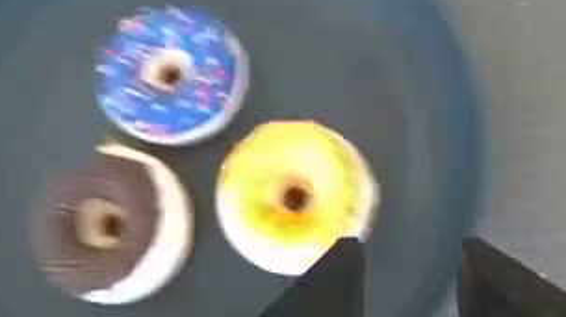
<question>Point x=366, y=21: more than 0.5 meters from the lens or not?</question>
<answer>no</answer>
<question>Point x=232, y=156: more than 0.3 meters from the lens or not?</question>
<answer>no</answer>
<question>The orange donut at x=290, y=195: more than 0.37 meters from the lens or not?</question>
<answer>no</answer>
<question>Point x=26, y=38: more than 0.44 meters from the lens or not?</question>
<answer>no</answer>
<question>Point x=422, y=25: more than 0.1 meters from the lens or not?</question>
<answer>yes</answer>
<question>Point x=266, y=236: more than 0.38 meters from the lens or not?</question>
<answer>no</answer>
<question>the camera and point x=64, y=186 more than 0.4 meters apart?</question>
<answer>no</answer>
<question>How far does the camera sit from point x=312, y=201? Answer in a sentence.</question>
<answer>Its depth is about 0.189 meters.</answer>
